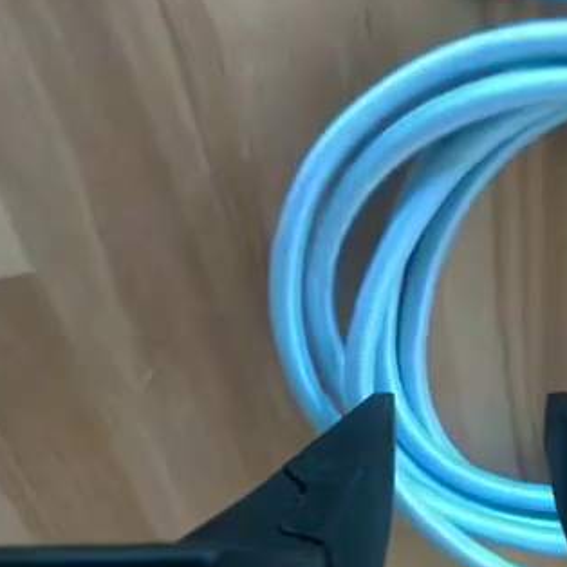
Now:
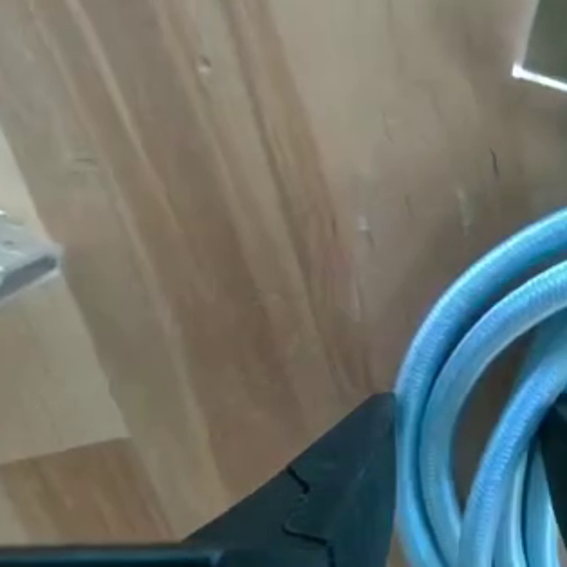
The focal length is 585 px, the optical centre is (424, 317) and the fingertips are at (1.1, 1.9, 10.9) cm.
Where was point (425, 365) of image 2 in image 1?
[310, 201]
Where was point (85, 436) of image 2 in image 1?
out of view
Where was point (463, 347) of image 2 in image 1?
[346, 182]
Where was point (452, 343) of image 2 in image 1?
[335, 177]
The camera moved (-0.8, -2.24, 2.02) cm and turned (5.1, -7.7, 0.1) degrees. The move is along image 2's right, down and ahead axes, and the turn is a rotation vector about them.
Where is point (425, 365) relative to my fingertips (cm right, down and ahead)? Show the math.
In image 1: (310, 201)
Lens distortion: small
Corrected for the turn = (310, 201) rotated by (-5.1, 7.7, -0.1) degrees = (391, 256)
Parallax in y = 256 - 365 = -109 px
Pixels from centre = 256 - 317 = -61 px
Depth = (focal length * move down - pixels from centre * move ahead) / parallax = (585 * (-2.24) - (-61) * 2.02) / (-109) = (-1310.4 - (-123.22)) / (-109) = -1187.18 / (-109) = 10.9 cm
Right of the camera = (x - centre x) * depth / focal length = (425 - 424) * 10.9 / 585 = 0.0 cm
Down from the camera = (y - centre y) * depth / focal length = (365 - 317) * 10.9 / 585 = 0.9 cm
Offset = (right, down, depth) - fingertips = (0.0, 0.9, 10.9) - (1.1, 1.9, 10.9) = (-1.1, -1.0, 0.0) cm
Between the fingers? yes
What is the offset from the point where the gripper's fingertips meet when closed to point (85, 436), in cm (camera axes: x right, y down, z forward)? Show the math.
In image 1: out of view, so can't triangulate
Depth: about 12.0 cm
Right of the camera = (x - centre x) * depth / focal length = (85 - 424) * 12.0 / 585 = -7.0 cm
Down from the camera = (y - centre y) * depth / focal length = (436 - 317) * 12.0 / 585 = 2.4 cm
Offset = (right, down, depth) - fingertips = (-7.0, 2.4, 12.0) - (1.1, 1.9, 10.9) = (-8.1, 0.5, 1.1) cm
Between the fingers? no
